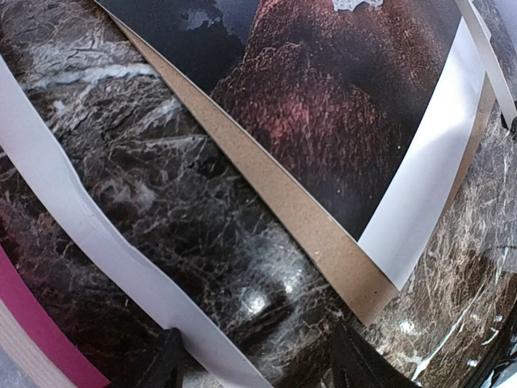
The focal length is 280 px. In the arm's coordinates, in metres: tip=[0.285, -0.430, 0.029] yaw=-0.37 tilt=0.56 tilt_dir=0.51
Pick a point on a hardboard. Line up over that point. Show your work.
Hardboard: pixel (345, 266)
Spot straight below the gripper: (246, 327)
Error right in the picture: about 0.045 m
Error up in the picture: about 0.022 m
Picture right, in the arm's axes = (cos(yaw), sin(yaw)) = (cos(-0.37), sin(-0.37)) = (0.932, -0.362)
Picture up, in the arm's axes = (-sin(yaw), cos(yaw)) = (0.362, 0.932)
Move = error right * picture right + error up * picture up = 0.045 * (0.932, -0.362) + 0.022 * (0.362, 0.932) = (0.050, 0.004) m
Goal = tip + move = (0.285, -0.430) + (0.050, 0.004) = (0.335, -0.426) m
Distance to move = sqrt(0.050^2 + 0.004^2) = 0.050 m
Already lined up (within 0.02 m)? 0.050 >= 0.02, so no
